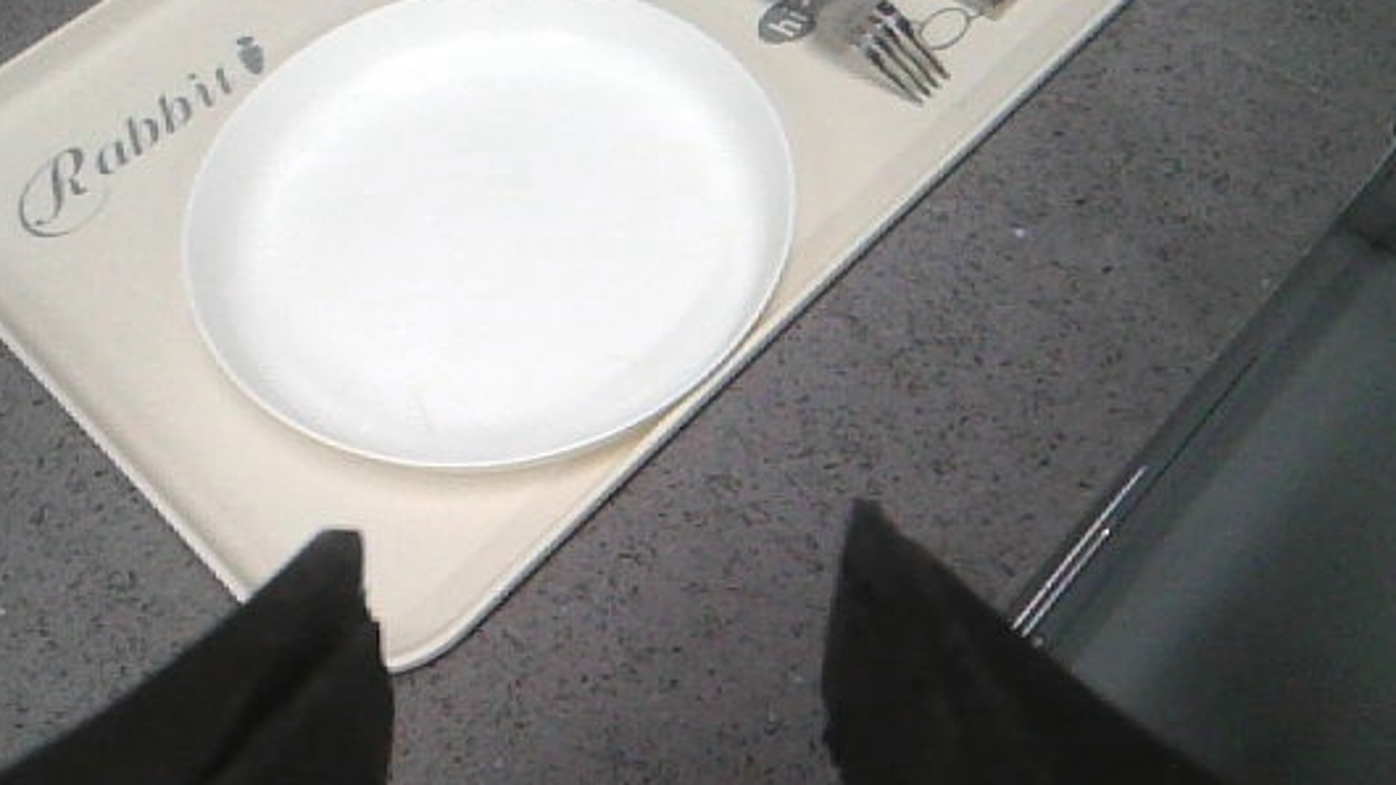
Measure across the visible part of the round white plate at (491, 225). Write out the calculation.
Actual span ≈ 18.2 cm
Edges: (185, 225), (791, 225)
Span in the image = 791 - 185 = 606 px
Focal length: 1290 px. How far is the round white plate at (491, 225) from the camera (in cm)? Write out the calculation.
Distance from the camera = focal length * actual span / span in the image = 1290 * 18.2 / 606 = 38.7 cm
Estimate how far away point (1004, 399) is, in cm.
36.1
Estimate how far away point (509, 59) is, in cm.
43.7
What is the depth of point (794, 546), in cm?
34.1
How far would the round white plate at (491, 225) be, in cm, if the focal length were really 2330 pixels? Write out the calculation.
Distance from the camera = focal length * actual span / span in the image = 2330 * 18.2 / 606 = 70.0 cm
